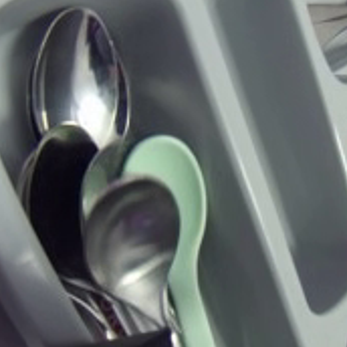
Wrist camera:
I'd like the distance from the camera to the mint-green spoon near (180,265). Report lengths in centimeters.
Close to 13.1 cm.
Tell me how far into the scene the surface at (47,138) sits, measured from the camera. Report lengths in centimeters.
Close to 10.9 cm.
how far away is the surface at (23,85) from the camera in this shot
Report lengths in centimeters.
About 12.2 cm.
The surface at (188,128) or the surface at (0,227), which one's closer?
The surface at (0,227) is closer to the camera.
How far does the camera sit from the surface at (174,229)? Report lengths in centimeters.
12.8 cm, roughly.
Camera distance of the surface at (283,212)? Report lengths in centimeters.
Approximately 17.8 cm.
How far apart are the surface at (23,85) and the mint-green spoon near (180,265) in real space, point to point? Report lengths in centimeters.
About 6.8 cm.
